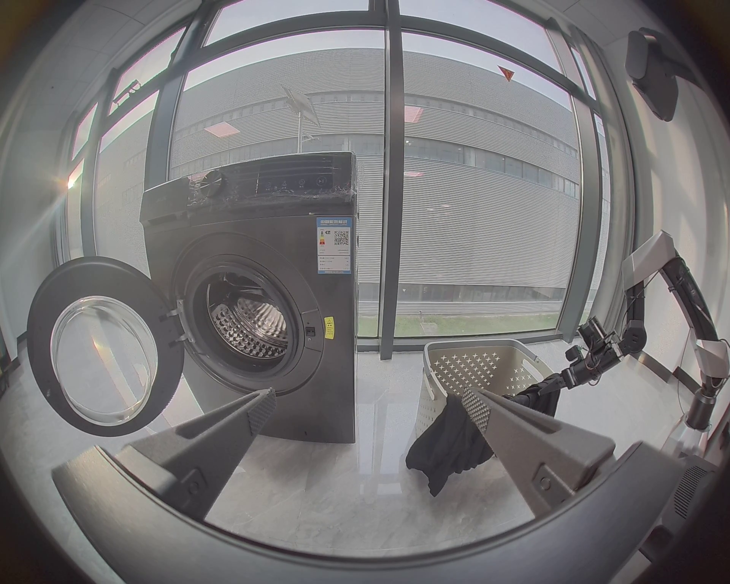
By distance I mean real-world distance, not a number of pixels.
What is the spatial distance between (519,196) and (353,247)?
118.3 cm

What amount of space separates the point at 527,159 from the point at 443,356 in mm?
1251

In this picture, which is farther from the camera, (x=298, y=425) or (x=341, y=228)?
(x=298, y=425)

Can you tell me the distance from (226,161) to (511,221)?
1.68 metres

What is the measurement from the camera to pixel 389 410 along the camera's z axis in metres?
0.73

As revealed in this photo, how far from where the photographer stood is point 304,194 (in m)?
0.33

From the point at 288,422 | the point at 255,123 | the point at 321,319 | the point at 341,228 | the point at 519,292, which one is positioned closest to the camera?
the point at 341,228

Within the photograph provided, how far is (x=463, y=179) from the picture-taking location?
89.0cm

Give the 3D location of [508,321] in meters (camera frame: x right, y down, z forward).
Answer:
(1.009, 0.211, 1.182)

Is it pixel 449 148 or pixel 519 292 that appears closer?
pixel 449 148

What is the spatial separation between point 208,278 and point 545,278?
5.882 ft

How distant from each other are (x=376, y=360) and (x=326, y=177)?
960 millimetres

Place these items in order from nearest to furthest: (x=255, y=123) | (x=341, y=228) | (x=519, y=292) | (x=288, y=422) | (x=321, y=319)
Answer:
1. (x=341, y=228)
2. (x=321, y=319)
3. (x=288, y=422)
4. (x=255, y=123)
5. (x=519, y=292)

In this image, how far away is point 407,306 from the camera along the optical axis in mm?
1127

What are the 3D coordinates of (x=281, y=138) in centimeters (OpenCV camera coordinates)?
(-43.4, -80.0, 82.8)

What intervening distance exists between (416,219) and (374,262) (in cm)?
31.3

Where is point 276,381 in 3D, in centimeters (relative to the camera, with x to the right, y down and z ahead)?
(-23.9, 24.4, 48.1)

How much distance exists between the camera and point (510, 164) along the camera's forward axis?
0.84 meters

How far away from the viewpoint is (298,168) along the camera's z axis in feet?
1.06

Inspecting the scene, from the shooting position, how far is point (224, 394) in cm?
50.0

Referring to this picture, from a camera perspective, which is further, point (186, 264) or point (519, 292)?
point (519, 292)

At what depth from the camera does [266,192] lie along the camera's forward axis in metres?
0.33

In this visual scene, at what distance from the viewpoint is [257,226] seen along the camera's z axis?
35.4 centimetres
